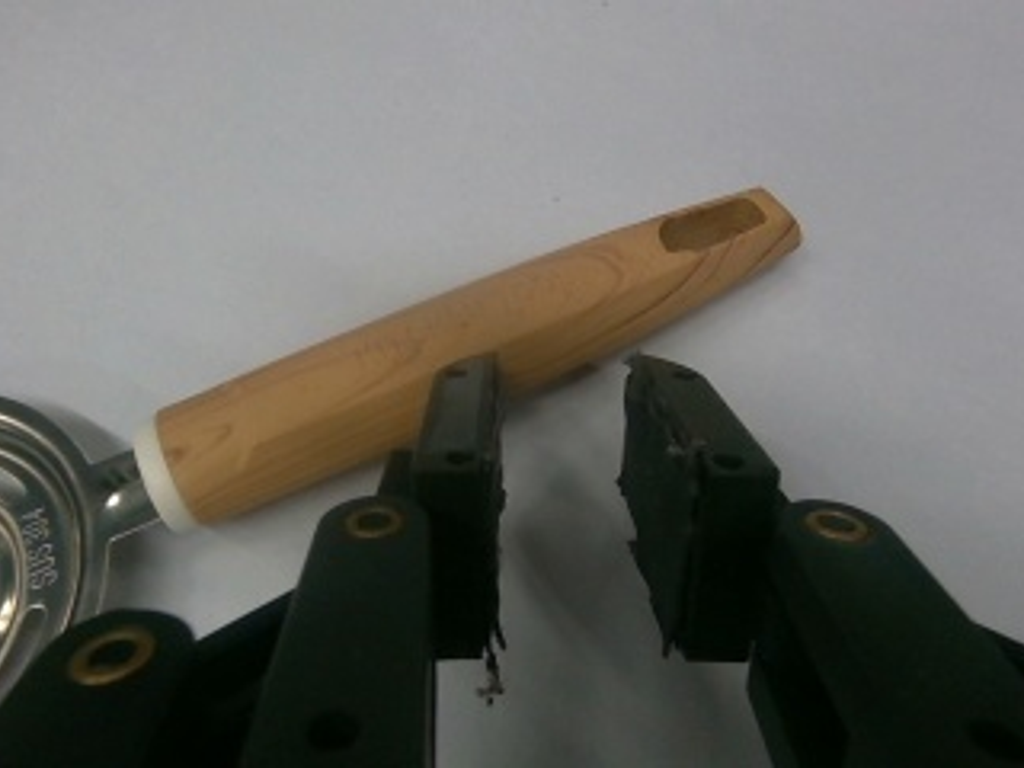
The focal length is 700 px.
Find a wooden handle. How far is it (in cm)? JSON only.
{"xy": [324, 408], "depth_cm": 10.8}
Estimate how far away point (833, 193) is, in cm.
15.1
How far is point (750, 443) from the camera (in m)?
0.076
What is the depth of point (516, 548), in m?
0.119
